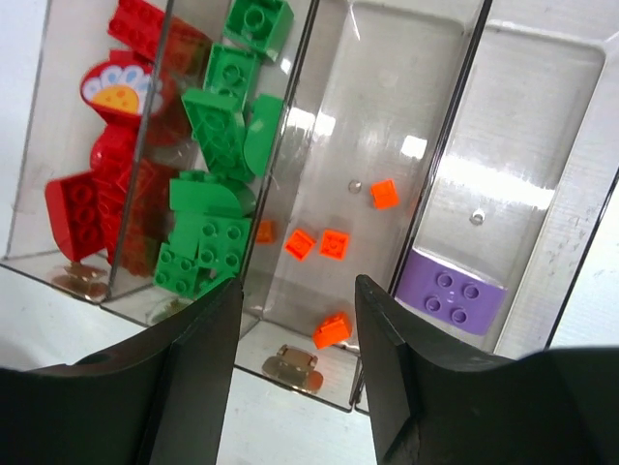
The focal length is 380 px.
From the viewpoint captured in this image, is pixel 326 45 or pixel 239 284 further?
pixel 326 45

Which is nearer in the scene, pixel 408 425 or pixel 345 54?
pixel 408 425

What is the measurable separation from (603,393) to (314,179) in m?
0.230

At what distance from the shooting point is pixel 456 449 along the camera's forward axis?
0.175 feet

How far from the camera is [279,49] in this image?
24.2 cm

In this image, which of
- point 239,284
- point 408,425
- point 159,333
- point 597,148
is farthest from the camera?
point 597,148

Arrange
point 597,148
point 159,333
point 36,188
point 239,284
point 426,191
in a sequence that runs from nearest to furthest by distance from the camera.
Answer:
point 159,333 < point 239,284 < point 426,191 < point 597,148 < point 36,188

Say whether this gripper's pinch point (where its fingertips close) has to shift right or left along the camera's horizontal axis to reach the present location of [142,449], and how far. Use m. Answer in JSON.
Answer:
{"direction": "left", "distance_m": 0.024}

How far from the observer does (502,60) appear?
22.3 cm

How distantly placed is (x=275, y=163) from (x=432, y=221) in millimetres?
109

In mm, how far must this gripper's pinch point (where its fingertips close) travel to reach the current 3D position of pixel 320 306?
119

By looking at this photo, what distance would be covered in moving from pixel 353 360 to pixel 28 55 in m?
0.335

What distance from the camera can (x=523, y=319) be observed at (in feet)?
0.776

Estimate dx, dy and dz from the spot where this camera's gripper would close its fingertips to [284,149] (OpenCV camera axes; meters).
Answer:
(-0.009, -0.065, 0.057)

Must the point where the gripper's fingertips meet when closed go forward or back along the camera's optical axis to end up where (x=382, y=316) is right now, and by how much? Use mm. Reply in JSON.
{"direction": "back", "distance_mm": 49}

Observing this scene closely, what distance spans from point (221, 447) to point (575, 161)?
31.5 cm

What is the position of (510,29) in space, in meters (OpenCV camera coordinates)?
(0.116, -0.120, 0.220)

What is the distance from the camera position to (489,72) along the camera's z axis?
225 millimetres

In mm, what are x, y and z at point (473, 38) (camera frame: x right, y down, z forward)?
(74, -90, 173)

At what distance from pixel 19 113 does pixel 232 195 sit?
0.691ft

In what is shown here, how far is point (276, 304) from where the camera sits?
27.1 cm

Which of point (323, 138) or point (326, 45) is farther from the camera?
point (323, 138)

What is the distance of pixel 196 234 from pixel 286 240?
0.195 ft

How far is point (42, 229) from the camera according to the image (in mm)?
291

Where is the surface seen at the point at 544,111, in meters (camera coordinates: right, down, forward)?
(0.136, -0.072, 0.221)

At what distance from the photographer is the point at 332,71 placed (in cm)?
24.3

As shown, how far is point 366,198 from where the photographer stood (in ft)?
0.815
